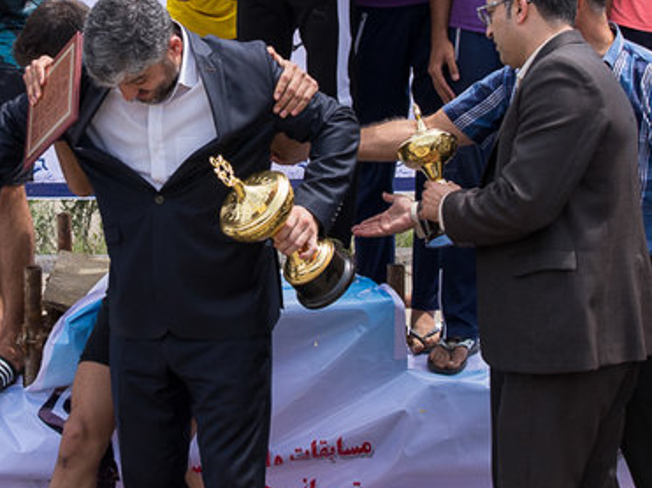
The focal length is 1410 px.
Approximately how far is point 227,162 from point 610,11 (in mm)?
1925

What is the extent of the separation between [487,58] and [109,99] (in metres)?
1.63

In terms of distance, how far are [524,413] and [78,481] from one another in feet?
4.68

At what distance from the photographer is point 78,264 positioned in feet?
16.8

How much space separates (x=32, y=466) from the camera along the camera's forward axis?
15.2 feet

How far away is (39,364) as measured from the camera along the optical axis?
486 centimetres

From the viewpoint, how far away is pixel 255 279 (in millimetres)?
3846

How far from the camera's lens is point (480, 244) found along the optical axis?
3.55m

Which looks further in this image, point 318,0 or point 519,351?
point 318,0

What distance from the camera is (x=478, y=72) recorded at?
16.3ft

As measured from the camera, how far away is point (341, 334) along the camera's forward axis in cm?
471

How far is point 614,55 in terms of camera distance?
3.93 meters

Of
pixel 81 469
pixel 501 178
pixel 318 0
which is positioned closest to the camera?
pixel 501 178

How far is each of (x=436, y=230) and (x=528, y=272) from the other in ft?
0.95

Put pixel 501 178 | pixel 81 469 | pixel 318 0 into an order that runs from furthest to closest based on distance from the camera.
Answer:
pixel 318 0 → pixel 81 469 → pixel 501 178

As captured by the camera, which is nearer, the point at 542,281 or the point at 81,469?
the point at 542,281

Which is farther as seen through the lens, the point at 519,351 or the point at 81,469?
the point at 81,469

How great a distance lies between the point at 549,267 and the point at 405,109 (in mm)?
1898

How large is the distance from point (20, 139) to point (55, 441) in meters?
1.13

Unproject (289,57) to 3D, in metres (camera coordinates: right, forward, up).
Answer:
(-0.15, 5.56, 0.74)

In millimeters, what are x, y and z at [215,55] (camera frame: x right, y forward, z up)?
(-301, 3803, 513)

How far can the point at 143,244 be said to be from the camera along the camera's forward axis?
12.5ft

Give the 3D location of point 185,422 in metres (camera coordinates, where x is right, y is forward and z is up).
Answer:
(-0.41, 4.05, -0.51)
